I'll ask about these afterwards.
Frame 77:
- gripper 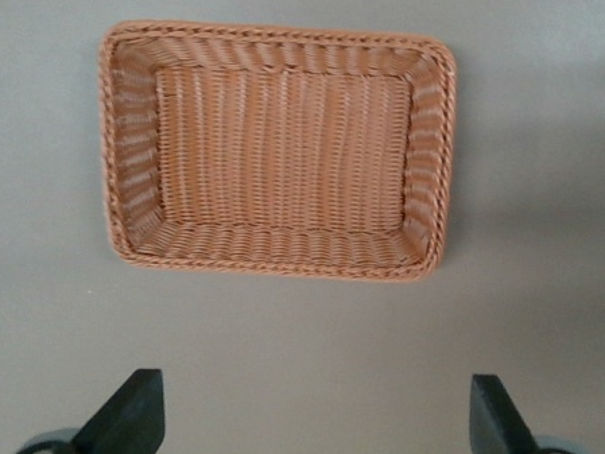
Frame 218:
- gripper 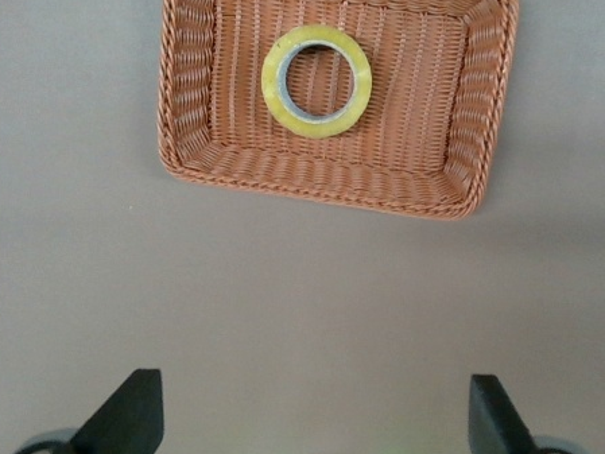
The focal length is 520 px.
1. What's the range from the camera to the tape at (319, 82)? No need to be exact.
The tape at (319, 82) has a depth from the camera of 58cm.
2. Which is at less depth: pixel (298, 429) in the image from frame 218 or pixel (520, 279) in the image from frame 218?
Of pixel (298, 429) in the image from frame 218 and pixel (520, 279) in the image from frame 218, the shallower in depth is pixel (520, 279) in the image from frame 218.
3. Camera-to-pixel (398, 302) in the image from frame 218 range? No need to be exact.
From the lens, pixel (398, 302) in the image from frame 218 is about 64cm away.
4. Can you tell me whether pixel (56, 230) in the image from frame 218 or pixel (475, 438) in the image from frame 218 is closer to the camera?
Of pixel (56, 230) in the image from frame 218 and pixel (475, 438) in the image from frame 218, the lower depth value goes to pixel (475, 438) in the image from frame 218.
